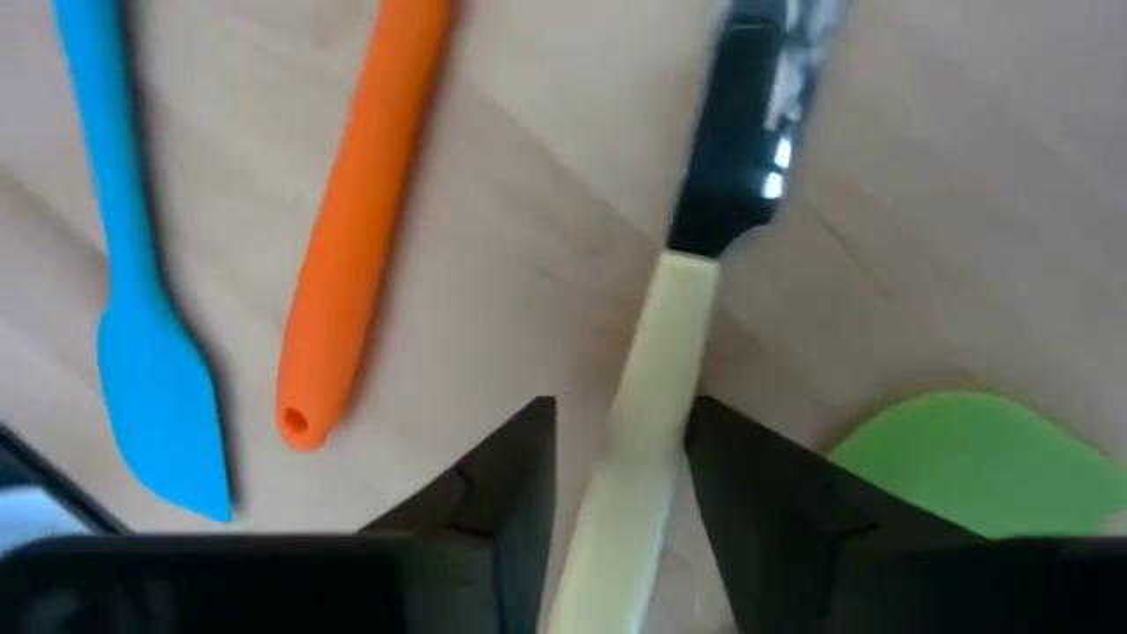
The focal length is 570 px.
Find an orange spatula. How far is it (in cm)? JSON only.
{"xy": [349, 243], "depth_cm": 9.9}
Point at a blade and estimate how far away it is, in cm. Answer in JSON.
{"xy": [777, 32], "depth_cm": 7.6}
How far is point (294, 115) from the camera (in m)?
0.097
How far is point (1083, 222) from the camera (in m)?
0.075
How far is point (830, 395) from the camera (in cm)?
9.0
